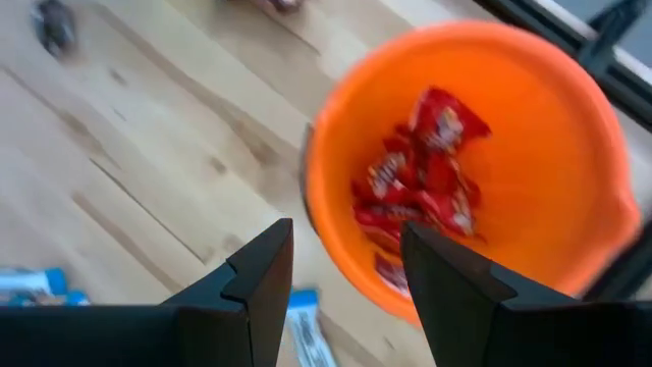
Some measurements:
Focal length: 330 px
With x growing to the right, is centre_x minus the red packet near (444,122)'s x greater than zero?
No

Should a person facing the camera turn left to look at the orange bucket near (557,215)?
Yes

